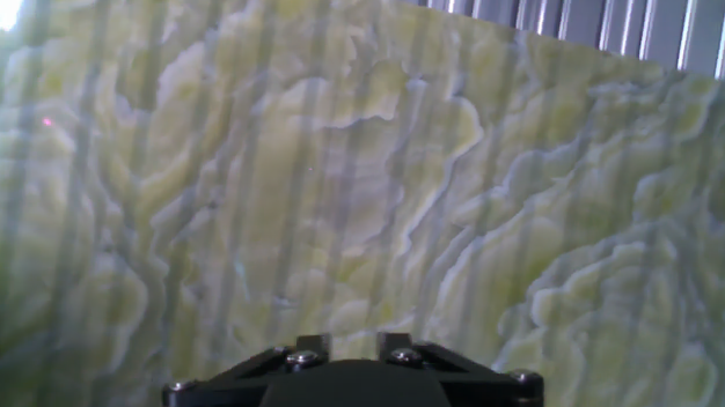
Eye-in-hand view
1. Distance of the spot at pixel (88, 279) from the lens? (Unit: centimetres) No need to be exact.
39
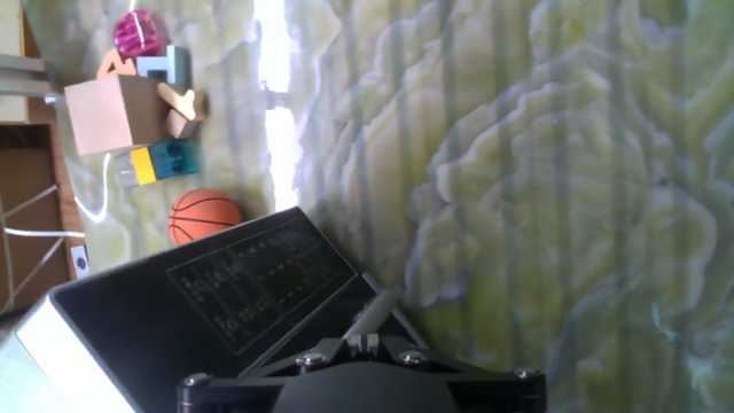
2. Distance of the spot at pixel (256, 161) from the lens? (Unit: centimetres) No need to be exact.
47
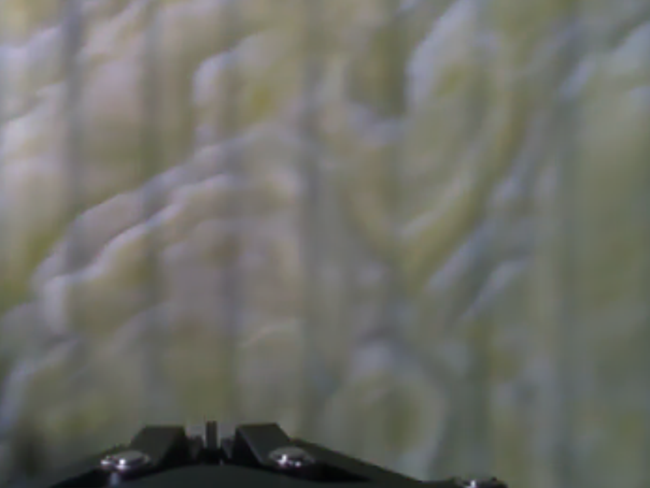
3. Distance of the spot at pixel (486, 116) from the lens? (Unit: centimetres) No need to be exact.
41
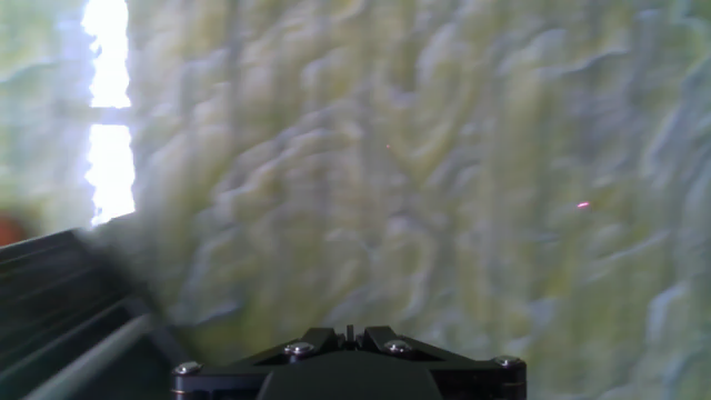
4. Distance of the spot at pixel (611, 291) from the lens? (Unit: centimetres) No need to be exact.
46
